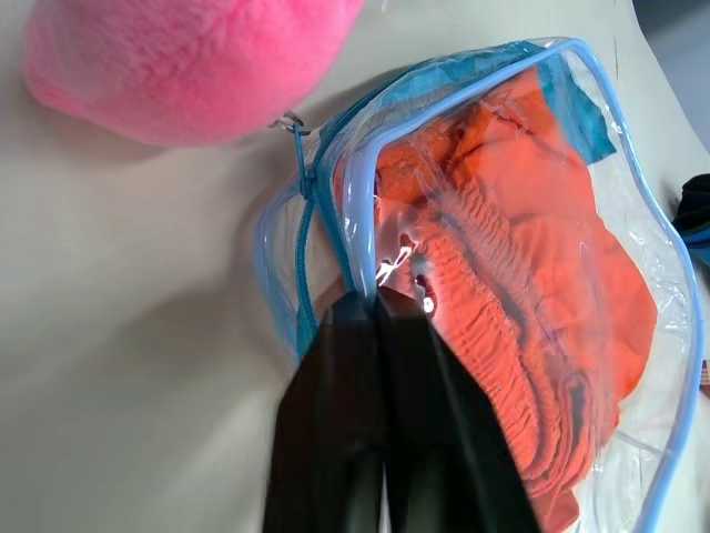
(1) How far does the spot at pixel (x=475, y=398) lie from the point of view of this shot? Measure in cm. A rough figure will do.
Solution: Roughly 7 cm.
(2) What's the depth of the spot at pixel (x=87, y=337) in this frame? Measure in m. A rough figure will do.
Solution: Roughly 0.11 m.
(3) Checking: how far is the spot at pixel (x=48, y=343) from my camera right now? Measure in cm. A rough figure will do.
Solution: Roughly 10 cm.
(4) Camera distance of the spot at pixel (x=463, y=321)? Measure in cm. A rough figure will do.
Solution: Roughly 13 cm.
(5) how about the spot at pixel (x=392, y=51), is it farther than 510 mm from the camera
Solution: No.
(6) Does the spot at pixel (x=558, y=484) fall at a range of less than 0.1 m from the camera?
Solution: No.
